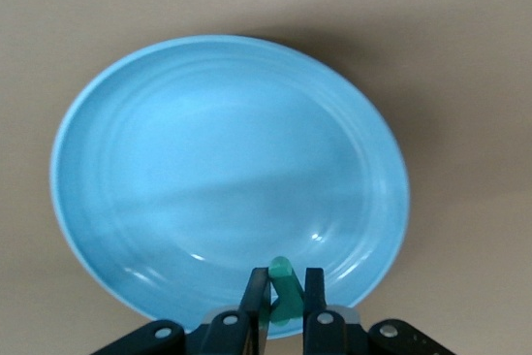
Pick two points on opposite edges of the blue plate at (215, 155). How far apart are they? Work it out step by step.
Physical size ≈ 19.0 cm
Edges: (54, 202), (399, 153)
Size in the image = √((399 − 54)² + (202 − 153)²) = 348 px
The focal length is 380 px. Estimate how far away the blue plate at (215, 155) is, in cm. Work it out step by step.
Depth = focal length × physical size / size in the image = 380 × 19.0 / 348 = 20.7 cm
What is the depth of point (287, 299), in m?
0.148
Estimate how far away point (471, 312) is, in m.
0.275
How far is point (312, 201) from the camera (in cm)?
22.9
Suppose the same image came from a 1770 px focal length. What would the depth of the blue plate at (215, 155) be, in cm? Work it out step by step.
Depth = focal length × physical size / size in the image = 1770 × 19.0 / 348 = 96.6 cm
